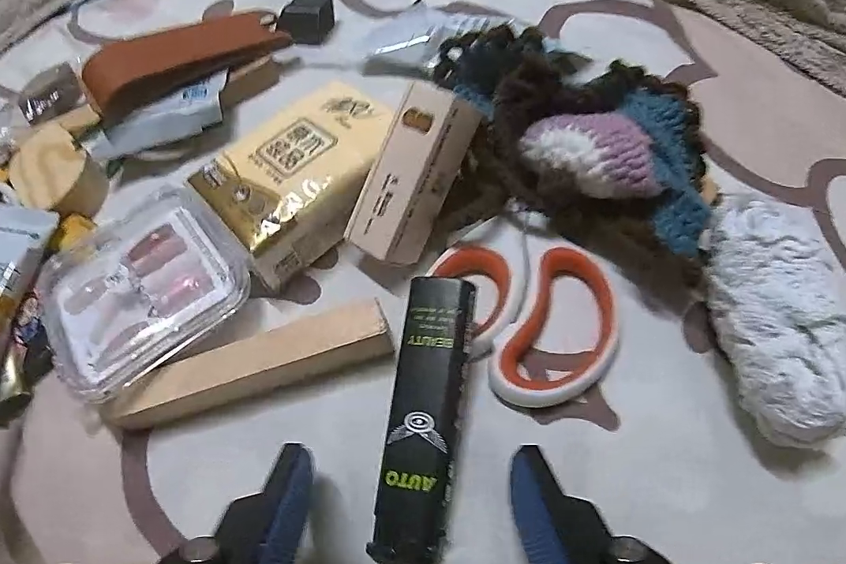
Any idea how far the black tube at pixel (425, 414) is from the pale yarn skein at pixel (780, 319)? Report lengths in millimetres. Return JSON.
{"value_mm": 103}
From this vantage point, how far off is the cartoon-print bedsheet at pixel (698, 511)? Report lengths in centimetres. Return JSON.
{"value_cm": 11.6}
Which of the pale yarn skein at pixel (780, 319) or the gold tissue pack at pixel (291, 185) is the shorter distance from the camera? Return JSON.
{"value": "pale yarn skein"}
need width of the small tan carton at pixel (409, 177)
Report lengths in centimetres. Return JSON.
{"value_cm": 2.4}
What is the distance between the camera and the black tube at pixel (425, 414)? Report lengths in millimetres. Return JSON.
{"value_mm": 125}
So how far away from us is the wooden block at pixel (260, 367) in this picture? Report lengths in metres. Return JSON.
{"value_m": 0.135}
